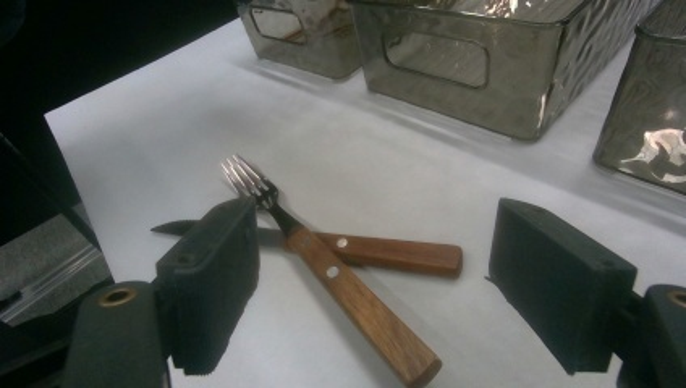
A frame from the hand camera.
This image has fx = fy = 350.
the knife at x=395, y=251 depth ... 7 inches
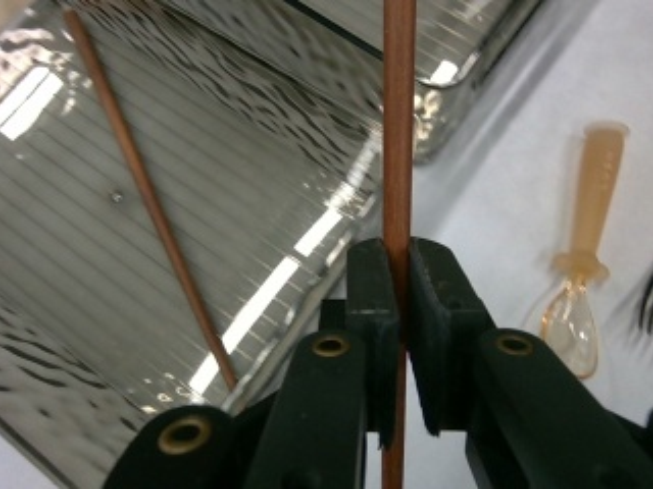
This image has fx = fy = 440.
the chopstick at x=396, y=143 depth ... 3 inches
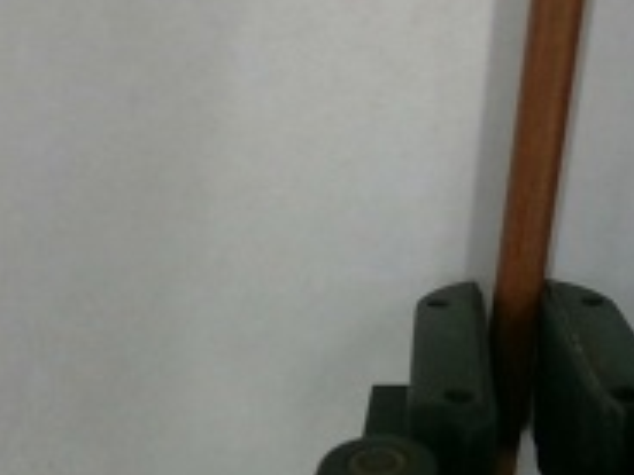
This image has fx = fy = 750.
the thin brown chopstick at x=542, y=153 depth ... 4 inches
